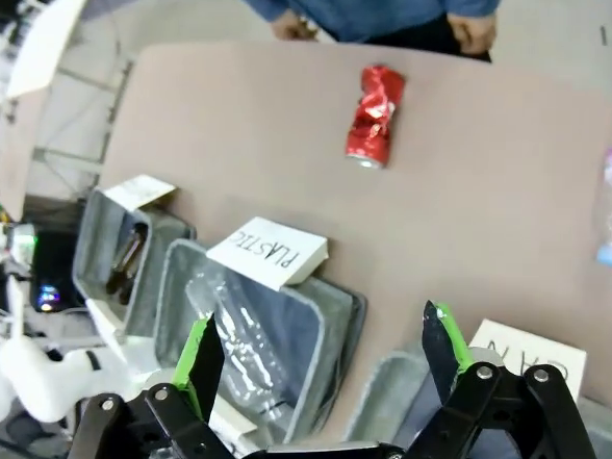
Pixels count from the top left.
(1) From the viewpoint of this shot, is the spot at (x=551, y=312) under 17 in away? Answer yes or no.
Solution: yes
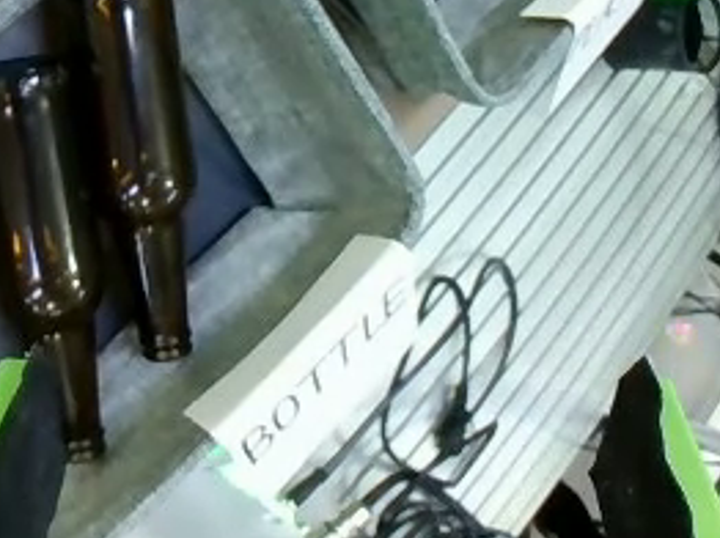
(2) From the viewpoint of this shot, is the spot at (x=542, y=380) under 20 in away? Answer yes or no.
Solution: no
